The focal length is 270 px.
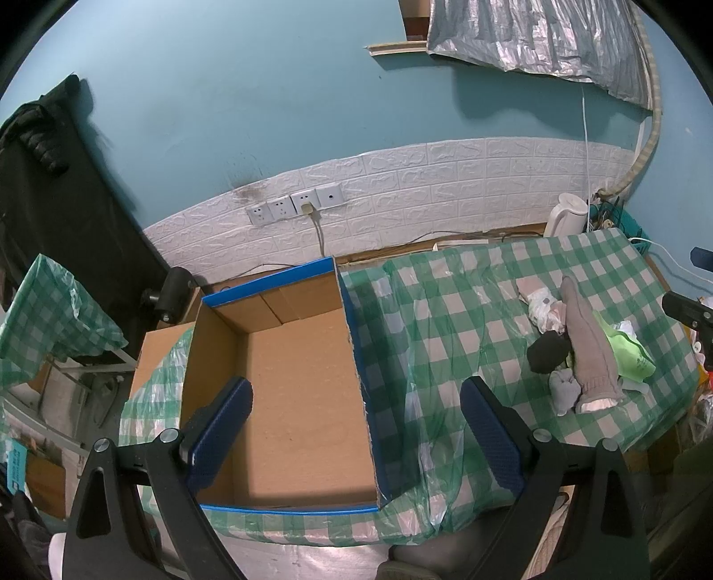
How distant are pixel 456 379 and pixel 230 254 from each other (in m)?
0.957

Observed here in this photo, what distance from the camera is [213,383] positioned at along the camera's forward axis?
0.350 m

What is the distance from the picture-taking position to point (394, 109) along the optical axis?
61.4 centimetres

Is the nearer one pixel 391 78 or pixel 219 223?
pixel 391 78

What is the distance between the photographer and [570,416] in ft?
0.833

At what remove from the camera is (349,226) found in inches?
36.68

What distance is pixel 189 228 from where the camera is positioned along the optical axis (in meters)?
0.876

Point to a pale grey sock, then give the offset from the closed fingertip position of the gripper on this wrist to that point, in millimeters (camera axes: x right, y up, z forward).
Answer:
(564, 391), offset (263, -78, 123)

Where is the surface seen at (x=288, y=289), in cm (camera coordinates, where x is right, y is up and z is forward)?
(-9.6, 1.7, 39.3)

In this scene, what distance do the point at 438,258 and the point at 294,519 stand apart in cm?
44.8

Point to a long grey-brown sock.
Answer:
(588, 348)

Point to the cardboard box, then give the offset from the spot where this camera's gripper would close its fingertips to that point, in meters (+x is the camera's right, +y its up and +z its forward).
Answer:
(307, 357), offset (-0.071, -0.051, 0.276)

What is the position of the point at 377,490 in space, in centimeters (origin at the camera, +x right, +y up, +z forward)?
(1.9, -15.4, 18.3)

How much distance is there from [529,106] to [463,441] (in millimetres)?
905

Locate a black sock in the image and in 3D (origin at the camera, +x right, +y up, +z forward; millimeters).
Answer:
[546, 353], at (249, -68, 288)

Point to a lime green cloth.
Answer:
[630,353]

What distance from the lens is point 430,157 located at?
28.69 inches

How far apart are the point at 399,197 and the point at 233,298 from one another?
656 millimetres

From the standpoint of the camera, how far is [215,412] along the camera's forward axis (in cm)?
8.0

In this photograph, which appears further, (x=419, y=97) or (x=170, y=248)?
(x=170, y=248)

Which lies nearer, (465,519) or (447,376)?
(465,519)

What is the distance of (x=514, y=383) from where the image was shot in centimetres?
31.4
